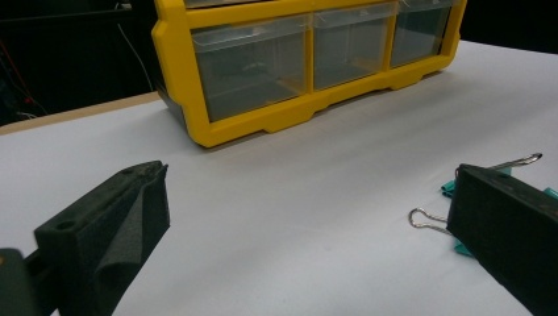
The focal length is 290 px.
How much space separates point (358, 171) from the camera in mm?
237

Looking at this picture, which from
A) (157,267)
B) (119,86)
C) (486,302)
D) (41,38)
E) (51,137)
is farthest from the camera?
(119,86)

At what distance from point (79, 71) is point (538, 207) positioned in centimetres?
171.8

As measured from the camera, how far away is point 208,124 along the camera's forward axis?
0.838ft

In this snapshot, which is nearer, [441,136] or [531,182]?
[531,182]

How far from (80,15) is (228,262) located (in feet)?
4.464

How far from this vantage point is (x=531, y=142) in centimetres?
26.1

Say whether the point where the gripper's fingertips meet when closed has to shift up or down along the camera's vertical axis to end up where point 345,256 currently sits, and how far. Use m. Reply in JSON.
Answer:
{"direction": "down", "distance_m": 0.050}

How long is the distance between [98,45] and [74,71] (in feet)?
0.565

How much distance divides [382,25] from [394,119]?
0.110m

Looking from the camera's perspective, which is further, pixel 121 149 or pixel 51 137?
pixel 51 137

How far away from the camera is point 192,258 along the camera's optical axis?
0.565ft

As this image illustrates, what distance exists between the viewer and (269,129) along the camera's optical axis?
0.294 m

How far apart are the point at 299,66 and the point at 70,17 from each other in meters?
1.237

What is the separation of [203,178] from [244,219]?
0.063 metres

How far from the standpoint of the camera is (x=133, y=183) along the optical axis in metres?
0.074

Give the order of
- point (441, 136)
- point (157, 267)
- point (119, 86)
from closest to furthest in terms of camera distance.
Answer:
1. point (157, 267)
2. point (441, 136)
3. point (119, 86)

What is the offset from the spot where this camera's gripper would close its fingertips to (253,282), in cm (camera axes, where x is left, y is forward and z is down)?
(2.4, 4.3, 6.1)

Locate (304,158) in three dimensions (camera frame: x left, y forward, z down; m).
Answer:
(-0.023, 0.257, 0.000)

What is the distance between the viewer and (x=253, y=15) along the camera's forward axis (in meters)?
0.235

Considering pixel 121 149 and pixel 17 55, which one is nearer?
pixel 121 149

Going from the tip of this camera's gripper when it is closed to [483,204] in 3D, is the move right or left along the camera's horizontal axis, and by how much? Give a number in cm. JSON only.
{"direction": "right", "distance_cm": 4.7}

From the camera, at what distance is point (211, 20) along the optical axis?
0.716ft

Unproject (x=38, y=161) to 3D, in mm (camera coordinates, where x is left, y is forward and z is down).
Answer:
(235, 276, 3)

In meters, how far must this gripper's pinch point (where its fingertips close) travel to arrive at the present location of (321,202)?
0.101

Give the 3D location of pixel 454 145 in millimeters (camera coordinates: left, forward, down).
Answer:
(-163, 264, -12)

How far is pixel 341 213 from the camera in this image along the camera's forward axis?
0.648 ft
